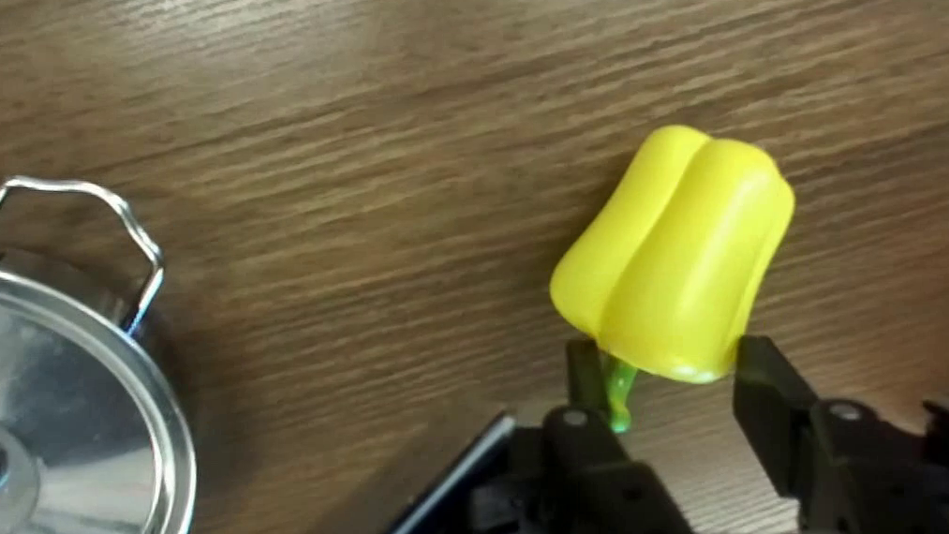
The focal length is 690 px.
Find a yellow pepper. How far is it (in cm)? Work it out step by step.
Pixel: (657, 279)
Endpoints: (592, 222), (744, 329)
Size in pixels = sqrt((744 - 592)**2 + (329 - 222)**2) = 186 px
True size ~ 4.6 cm
Distance from the camera = focal length * true size / size in pixels = 690 * 4.6 / 186 = 17.1 cm
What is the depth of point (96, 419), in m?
0.170
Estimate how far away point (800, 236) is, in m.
0.207
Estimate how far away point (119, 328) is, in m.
0.169
